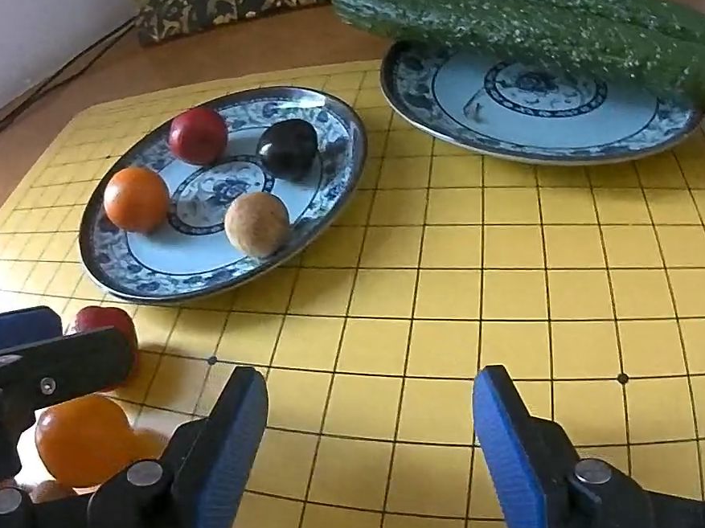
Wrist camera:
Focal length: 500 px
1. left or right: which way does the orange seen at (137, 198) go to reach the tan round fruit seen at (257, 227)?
Right.
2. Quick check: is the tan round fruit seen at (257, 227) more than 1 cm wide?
Yes.
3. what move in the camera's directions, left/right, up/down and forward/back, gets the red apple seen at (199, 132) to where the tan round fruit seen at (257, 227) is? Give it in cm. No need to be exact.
4 cm right, 5 cm down, 5 cm back.
